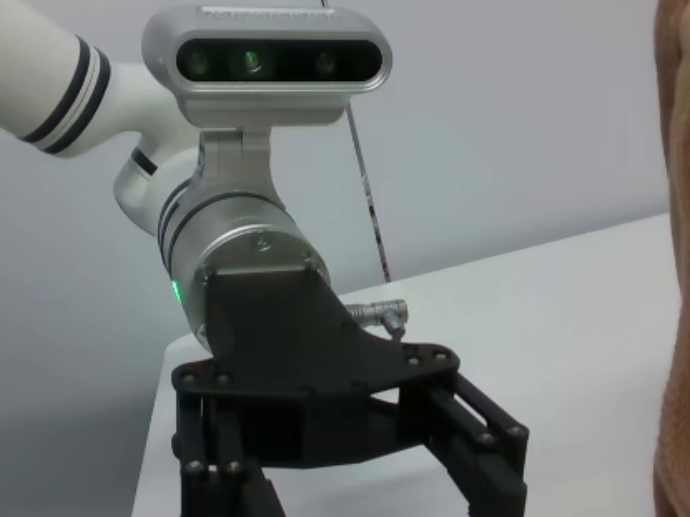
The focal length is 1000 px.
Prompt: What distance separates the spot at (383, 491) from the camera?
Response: Roughly 50.5 cm.

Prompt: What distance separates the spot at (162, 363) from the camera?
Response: Roughly 84.0 cm.

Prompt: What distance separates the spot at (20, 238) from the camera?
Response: Roughly 80.8 cm.

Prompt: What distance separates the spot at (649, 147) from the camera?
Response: Roughly 83.9 cm.

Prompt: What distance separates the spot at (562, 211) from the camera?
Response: Roughly 84.6 cm.

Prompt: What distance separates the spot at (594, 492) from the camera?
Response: Roughly 46.2 cm.

